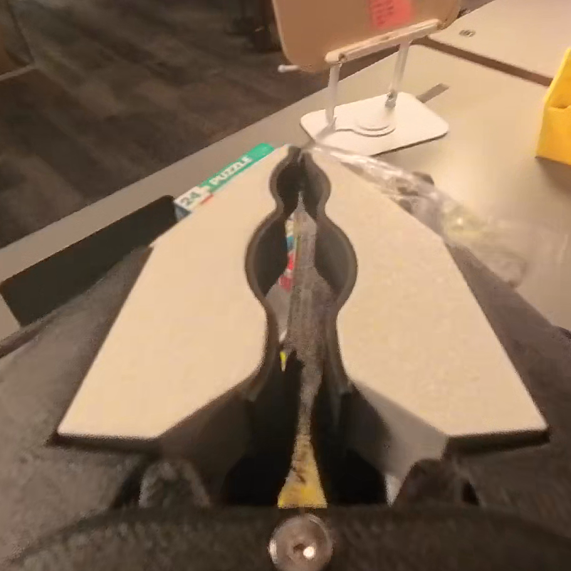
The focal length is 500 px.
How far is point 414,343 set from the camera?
0.258 feet

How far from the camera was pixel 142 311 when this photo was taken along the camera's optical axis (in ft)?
0.278

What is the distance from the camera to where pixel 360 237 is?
0.098m

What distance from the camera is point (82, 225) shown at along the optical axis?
0.729 m

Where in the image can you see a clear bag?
(422, 195)

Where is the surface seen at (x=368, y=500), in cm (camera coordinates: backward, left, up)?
(-44.2, -6.9, -16.7)

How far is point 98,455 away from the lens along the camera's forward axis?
68 millimetres

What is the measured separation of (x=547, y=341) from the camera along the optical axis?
0.078 metres

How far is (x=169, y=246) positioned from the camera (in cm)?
9.7

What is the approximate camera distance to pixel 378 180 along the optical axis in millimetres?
467

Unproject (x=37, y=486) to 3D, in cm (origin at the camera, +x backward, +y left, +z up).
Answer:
(-6.5, 2.8, -2.2)
